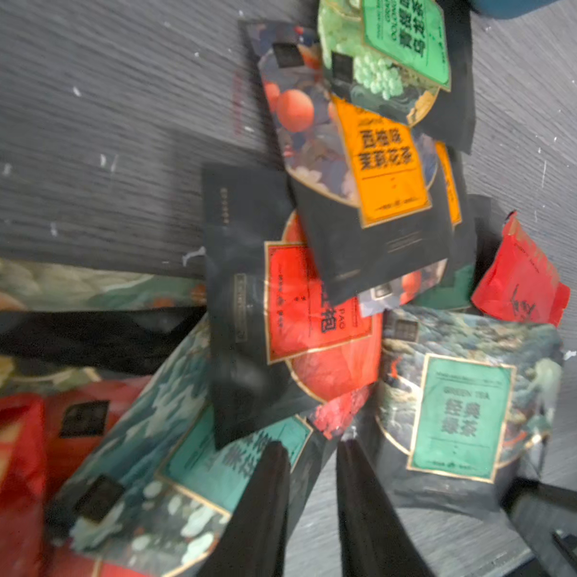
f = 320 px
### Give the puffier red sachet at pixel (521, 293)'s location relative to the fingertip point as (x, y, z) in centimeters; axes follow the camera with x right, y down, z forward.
(13.2, -4.3, 10.1)

